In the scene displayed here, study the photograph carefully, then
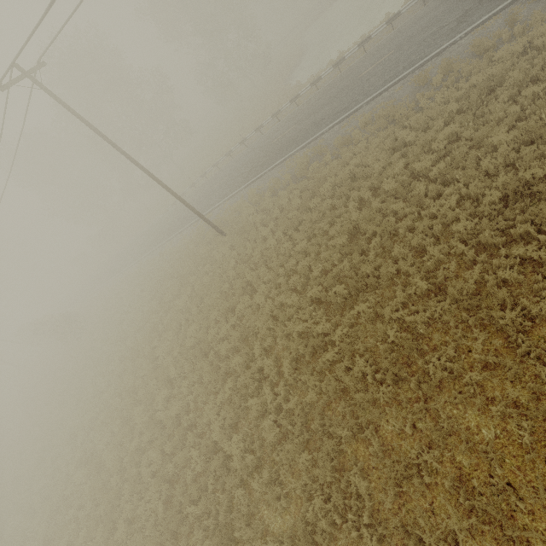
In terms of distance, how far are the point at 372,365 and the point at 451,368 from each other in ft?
6.36

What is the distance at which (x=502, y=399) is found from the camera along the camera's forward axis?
5.62 metres

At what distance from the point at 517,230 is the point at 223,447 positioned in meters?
10.3

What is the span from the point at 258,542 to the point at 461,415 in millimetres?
5777

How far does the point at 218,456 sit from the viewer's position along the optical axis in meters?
9.14

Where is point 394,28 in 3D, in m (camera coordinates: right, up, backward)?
(8.55, 17.19, -19.20)

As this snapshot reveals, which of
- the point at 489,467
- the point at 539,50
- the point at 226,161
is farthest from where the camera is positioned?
the point at 226,161

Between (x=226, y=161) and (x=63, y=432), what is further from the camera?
(x=226, y=161)

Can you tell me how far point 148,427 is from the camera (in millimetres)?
12203

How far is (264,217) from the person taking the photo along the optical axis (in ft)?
53.9

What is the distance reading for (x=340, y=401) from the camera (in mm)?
7734

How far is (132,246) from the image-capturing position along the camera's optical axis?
34.8 meters

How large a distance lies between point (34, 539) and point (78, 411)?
5993mm

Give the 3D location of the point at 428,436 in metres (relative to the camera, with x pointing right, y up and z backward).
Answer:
(3.46, -3.63, -6.07)

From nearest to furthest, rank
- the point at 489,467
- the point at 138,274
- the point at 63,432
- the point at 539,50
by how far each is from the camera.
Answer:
the point at 489,467
the point at 539,50
the point at 63,432
the point at 138,274

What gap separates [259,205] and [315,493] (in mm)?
14533

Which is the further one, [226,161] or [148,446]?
[226,161]

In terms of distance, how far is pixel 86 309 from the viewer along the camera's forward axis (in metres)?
33.1

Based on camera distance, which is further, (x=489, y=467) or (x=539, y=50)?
(x=539, y=50)

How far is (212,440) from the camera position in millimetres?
9664

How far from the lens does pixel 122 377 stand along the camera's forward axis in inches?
664

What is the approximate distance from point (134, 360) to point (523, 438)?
1763cm
